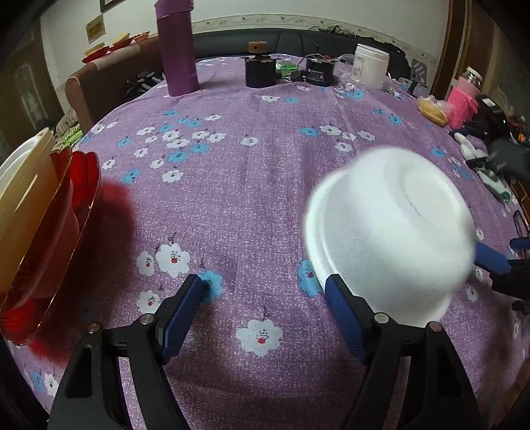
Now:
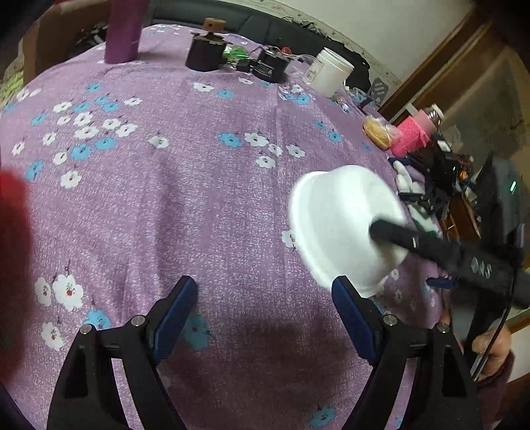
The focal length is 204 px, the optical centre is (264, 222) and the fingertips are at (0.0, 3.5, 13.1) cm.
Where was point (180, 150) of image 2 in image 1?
[269, 142]
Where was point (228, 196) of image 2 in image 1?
[319, 171]
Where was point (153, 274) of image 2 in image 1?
[270, 236]
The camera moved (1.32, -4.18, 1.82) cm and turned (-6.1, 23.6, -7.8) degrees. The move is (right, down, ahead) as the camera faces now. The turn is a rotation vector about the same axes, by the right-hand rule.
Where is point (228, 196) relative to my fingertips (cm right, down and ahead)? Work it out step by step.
In image 1: (319, 171)
Lens distortion: small
With the camera's turn undone = (319, 171) rotated by (6.1, -23.6, 7.8) degrees = (242, 151)
Disparity in y = 151 - 196 = -45 px
Pixels from centre = 151 - 222 = -71 px
Depth = (focal length × move down - pixels from centre × move ahead) / disparity = (204 × (-4.18) - (-71) × 1.82) / (-45) = (-852.72 - (-129.22)) / (-45) = -723.5 / (-45) = 16.1 cm
Right of the camera = (x - centre x) × depth / focal length = (228 - 264) × 16.1 / 204 = -2.8 cm
Down from the camera = (y - centre y) × depth / focal length = (196 - 222) × 16.1 / 204 = -2.1 cm
From the fingertips = (right, down, depth) - fingertips = (-2.8, -2.1, 16.1) - (0.0, 3.5, 13.1) = (-2.8, -5.6, 3.0) cm
Would closing now pinch that exact spot? no
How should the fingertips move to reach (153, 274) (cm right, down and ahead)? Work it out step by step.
In image 1: (270, 236)
Lens distortion: too large to triangulate
Depth by eye ≈ 11.1 cm
Right of the camera ≈ -6.9 cm
Down from the camera ≈ 3.2 cm
From the fingertips = (right, down, depth) - fingertips = (-6.9, 3.2, 11.1) - (0.0, 3.5, 13.1) = (-6.9, -0.3, -2.0) cm
Would closing now pinch that exact spot? no
